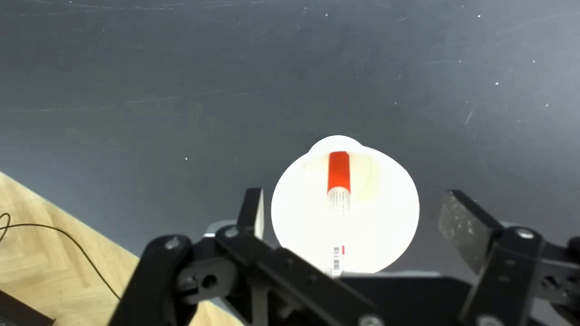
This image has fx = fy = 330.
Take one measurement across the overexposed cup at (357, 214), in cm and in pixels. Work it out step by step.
Real size ~ 9.0 cm
Edges: (285, 170), (408, 246)
Size in the image = sqrt((408 - 285)**2 + (246 - 170)**2) = 145 px
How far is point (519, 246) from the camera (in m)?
0.107
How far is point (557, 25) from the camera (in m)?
0.260
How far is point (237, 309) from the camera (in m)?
0.109
